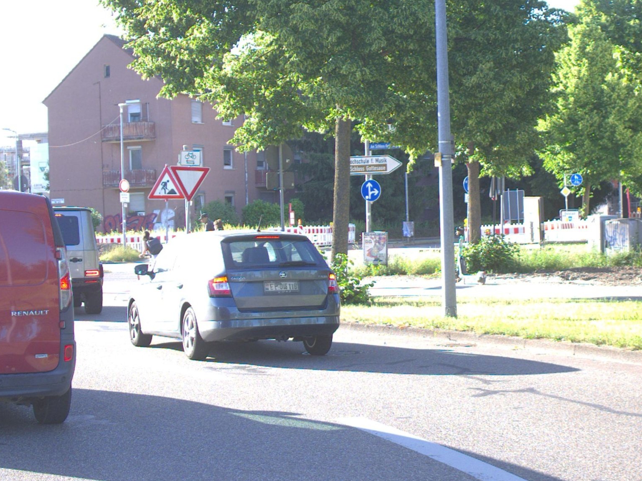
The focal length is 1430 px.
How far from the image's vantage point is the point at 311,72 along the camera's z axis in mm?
23260

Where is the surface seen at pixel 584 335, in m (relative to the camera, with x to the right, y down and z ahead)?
(3.00, 1.07, 16.24)

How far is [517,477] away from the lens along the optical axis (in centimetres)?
819

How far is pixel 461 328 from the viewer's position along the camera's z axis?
718 inches

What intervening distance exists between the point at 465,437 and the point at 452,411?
1386mm

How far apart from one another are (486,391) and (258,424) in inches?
99.5

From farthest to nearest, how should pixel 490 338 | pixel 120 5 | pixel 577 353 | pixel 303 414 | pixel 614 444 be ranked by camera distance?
pixel 120 5 > pixel 490 338 > pixel 577 353 > pixel 303 414 > pixel 614 444

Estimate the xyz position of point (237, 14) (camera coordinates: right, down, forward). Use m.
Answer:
(-1.34, -3.59, 22.84)

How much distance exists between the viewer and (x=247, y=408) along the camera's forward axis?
1146cm

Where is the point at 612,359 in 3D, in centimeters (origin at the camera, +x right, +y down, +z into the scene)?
(306, 124, 1494)

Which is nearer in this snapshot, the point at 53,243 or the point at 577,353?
the point at 53,243

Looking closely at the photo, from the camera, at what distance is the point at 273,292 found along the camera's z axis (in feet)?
49.9

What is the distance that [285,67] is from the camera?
24951mm

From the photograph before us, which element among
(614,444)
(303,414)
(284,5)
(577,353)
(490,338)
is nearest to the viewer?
(614,444)

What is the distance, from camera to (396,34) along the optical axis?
2186 centimetres

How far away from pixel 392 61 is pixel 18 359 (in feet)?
43.0

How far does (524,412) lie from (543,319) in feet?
24.3

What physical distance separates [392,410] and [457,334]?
730cm

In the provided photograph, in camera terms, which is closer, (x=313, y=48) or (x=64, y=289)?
(x=64, y=289)

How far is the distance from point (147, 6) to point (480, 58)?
22.6ft

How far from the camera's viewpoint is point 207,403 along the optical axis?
466 inches

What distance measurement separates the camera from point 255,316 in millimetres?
15113

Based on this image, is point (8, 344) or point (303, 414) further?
point (303, 414)
